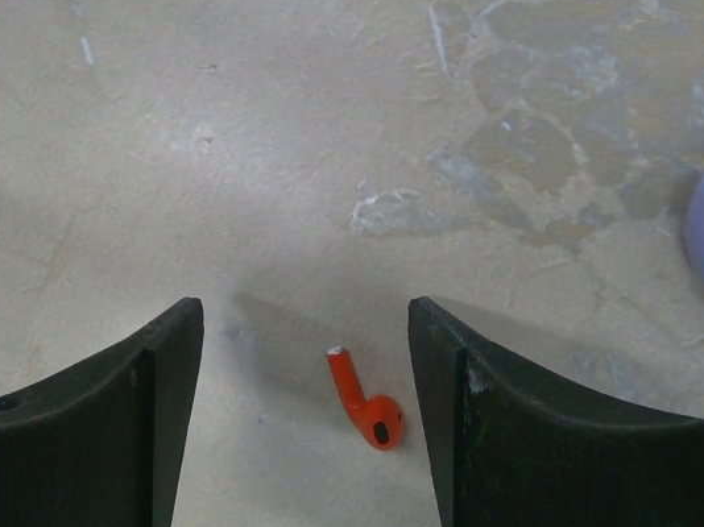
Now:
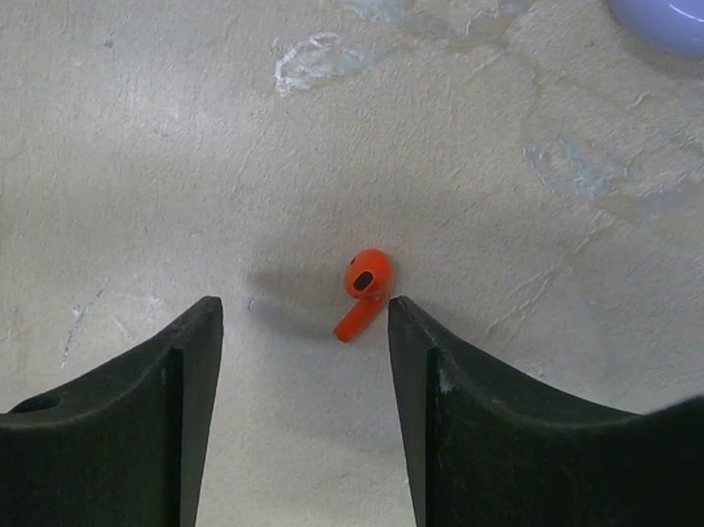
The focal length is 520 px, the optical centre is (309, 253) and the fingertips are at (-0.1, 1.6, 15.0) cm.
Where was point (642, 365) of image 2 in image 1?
out of view
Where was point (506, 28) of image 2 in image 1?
[582, 236]
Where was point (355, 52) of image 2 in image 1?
[433, 215]
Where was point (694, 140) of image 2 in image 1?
out of view
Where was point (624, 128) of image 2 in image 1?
[674, 362]
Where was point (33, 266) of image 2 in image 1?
[68, 314]
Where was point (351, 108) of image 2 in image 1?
[415, 264]
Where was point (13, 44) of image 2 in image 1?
[124, 114]
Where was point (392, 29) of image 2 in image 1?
[473, 205]
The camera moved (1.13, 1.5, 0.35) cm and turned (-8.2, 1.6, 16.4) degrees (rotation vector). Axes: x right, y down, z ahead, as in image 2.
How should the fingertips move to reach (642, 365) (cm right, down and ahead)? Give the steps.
Match in image 1: out of view, so can't triangulate
Estimated depth ≈ 15.5 cm
Right of the camera ≈ 10.1 cm
Down from the camera ≈ 3.4 cm
From the fingertips = (right, down, depth) - fingertips = (10.1, 3.4, 15.5) - (-0.1, 1.6, 15.0) = (10.2, 1.8, 0.5) cm
Is that point where the fingertips would close? no
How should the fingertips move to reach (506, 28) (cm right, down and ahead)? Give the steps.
Match in image 1: (582, 236)
Lens distortion: small
With the camera's turn undone = (582, 236) rotated by (8.2, -1.6, -16.4) degrees = (544, 87)
Parallax in y = 87 - 28 = 59 px
Pixels from centre = 87 - 253 = -166 px
Depth = (focal length × move down - pixels from centre × move ahead) / parallax = (520 × 1.5 - (-166) × 0.35) / 59 = (780 - (-58.1)) / 59 = 838.1 / 59 = 14.2 cm
Right of the camera = (x - centre x) × depth / focal length = (506 - 309) × 14.2 / 520 = 5.4 cm
Down from the camera = (y - centre y) × depth / focal length = (28 - 253) × 14.2 / 520 = -6.1 cm
From the fingertips = (right, down, depth) - fingertips = (5.4, -6.1, 14.2) - (-0.1, 1.6, 15.0) = (5.5, -7.7, -0.8) cm
Is that point where the fingertips would close? no
